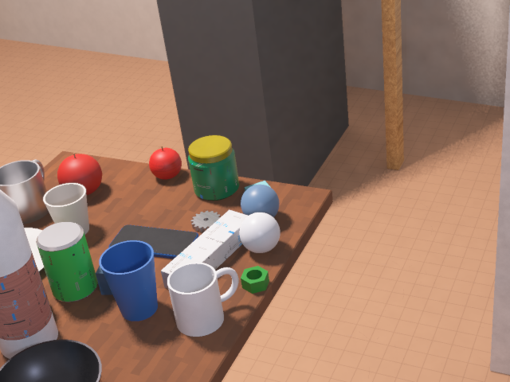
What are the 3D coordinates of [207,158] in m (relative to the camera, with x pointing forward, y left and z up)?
(1.464, 0.084, 0.057)

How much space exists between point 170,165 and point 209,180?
114 mm

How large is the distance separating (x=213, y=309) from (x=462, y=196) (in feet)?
5.844

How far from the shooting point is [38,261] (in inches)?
55.30

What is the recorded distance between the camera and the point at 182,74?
8.484 feet

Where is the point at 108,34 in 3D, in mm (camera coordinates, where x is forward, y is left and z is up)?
(4134, 728, 779)

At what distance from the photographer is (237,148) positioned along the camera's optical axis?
2.658 meters

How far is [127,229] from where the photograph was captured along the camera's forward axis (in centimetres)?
145.7

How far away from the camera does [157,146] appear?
131.38 inches

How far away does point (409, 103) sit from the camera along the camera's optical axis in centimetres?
339.4

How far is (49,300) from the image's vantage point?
1.329m

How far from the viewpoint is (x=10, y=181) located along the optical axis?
1.562 meters

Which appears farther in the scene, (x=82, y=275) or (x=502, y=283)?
(x=502, y=283)

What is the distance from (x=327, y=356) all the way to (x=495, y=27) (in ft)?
5.067

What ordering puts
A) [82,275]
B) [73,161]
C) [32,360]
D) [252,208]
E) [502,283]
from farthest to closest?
[502,283] > [73,161] > [252,208] > [82,275] > [32,360]

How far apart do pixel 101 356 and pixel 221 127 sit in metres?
1.503

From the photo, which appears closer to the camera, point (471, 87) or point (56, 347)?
point (56, 347)
